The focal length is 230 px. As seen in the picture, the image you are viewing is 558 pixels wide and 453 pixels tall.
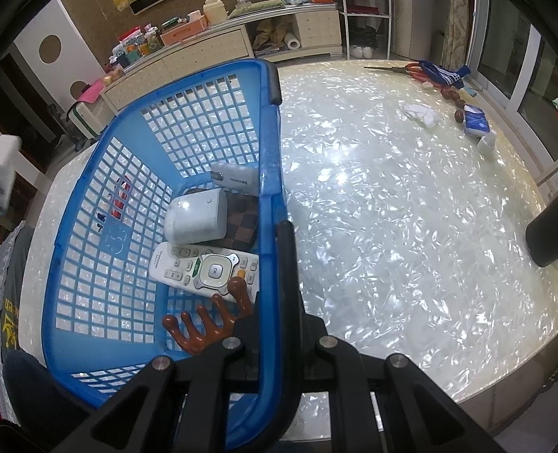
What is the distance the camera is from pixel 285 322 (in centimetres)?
6.9

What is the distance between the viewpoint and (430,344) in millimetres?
162

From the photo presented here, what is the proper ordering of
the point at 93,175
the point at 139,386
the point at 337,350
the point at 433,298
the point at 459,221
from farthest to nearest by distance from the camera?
the point at 459,221
the point at 433,298
the point at 93,175
the point at 337,350
the point at 139,386

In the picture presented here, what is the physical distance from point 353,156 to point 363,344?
21.9cm

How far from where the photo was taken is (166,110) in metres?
0.20

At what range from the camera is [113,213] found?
176mm

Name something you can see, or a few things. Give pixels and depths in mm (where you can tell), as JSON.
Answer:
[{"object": "white remote", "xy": [205, 270], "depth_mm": 190}, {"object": "checkered wallet", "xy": [244, 223], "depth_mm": 223}, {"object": "tissue pack", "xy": [476, 124]}, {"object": "white box", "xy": [197, 218], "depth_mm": 197}, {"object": "blue cloth", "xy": [440, 73], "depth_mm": 306}, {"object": "low sideboard", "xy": [220, 40]}]

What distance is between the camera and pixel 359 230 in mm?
228

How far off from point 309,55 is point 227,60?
591 millimetres

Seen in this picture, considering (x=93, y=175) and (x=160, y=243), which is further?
(x=160, y=243)

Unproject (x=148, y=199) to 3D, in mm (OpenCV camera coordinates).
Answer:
(-146, -32, 228)

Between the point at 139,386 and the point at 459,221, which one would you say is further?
the point at 459,221

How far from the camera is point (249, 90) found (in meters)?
0.19

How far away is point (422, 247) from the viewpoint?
8.09 inches

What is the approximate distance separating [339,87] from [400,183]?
9.14 inches

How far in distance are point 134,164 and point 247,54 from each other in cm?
154.6

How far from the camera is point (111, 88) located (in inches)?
46.38

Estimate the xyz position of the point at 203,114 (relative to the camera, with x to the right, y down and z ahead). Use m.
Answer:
(-0.080, -0.120, 0.215)
